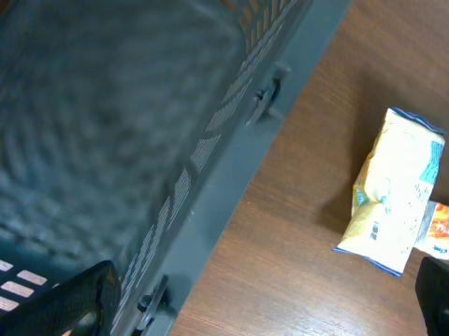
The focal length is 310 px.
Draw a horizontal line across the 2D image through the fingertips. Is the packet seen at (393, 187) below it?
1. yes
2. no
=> 2.
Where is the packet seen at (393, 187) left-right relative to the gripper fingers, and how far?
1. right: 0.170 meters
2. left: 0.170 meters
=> 1.
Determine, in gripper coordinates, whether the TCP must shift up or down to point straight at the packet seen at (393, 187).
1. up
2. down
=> 2.
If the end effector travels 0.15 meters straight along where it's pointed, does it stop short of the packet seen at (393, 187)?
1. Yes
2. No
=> 1.
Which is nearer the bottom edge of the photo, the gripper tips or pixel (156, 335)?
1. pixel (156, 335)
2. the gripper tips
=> 1.
